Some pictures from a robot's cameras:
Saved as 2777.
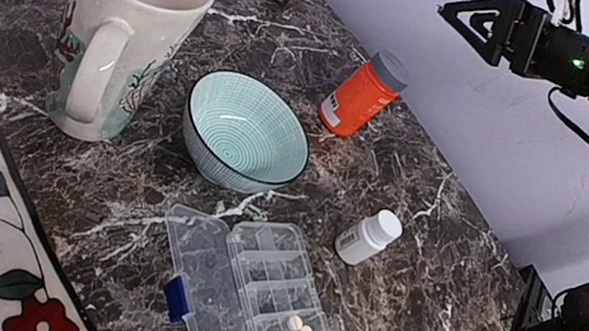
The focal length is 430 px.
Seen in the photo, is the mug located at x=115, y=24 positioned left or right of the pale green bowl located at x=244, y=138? left
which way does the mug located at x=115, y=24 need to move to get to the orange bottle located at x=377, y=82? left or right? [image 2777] right
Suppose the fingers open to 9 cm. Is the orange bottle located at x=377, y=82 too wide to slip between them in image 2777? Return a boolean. false
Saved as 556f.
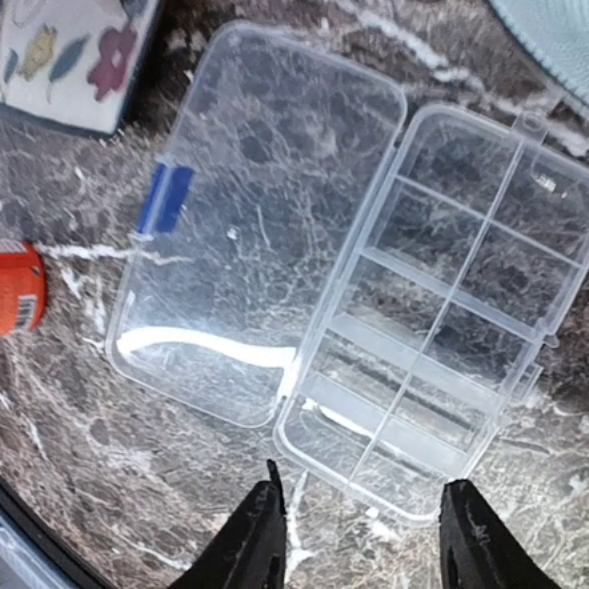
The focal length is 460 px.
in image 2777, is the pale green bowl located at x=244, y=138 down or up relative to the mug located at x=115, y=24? down
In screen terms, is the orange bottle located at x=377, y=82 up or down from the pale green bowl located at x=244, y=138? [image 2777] up
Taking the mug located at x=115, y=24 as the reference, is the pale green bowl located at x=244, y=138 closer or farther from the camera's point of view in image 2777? farther
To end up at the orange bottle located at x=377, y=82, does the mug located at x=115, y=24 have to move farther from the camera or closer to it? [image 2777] farther
